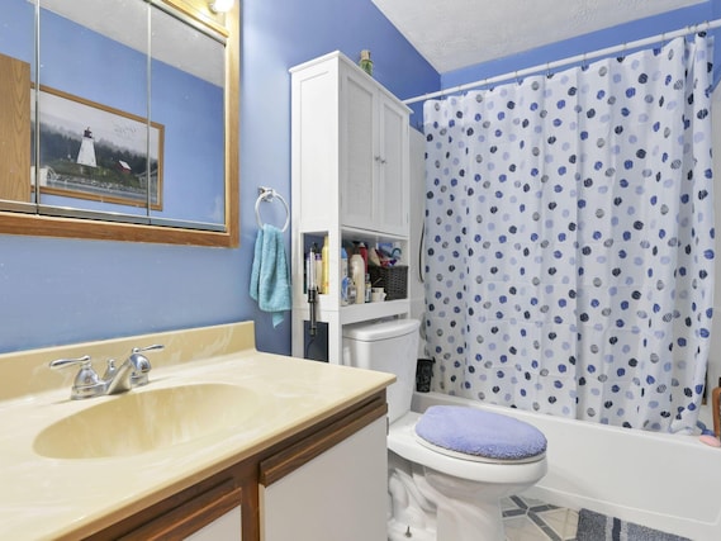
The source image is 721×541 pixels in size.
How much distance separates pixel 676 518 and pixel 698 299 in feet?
2.98

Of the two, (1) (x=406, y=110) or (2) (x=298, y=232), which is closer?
(2) (x=298, y=232)

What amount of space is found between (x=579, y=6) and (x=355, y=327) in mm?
2087

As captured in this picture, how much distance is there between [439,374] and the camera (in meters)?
2.18

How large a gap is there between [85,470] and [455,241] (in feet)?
6.24

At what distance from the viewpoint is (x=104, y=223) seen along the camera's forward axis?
95 cm

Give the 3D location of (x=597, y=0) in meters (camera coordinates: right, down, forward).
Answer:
(1.24, -1.42, 1.91)

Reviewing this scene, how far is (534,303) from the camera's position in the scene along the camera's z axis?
1.87 meters

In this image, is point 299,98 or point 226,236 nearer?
point 226,236

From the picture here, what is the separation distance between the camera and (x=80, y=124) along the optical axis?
93 cm

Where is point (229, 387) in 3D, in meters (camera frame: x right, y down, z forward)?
(-0.32, 0.29, 0.94)

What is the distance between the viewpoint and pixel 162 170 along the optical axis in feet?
3.59

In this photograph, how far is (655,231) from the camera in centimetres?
163

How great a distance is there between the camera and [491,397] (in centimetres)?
199

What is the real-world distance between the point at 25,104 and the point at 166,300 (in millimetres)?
541

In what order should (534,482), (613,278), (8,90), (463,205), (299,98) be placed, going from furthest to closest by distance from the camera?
(463,205) > (613,278) > (299,98) > (534,482) > (8,90)

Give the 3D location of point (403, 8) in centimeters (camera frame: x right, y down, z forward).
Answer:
(24, -142, 201)

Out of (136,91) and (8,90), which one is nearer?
(8,90)

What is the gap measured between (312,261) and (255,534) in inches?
35.3

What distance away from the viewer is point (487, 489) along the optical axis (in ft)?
3.96

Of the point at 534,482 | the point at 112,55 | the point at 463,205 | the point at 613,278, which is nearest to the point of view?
the point at 112,55

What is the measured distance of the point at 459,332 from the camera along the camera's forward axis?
2.13 m

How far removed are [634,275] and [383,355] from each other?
124cm
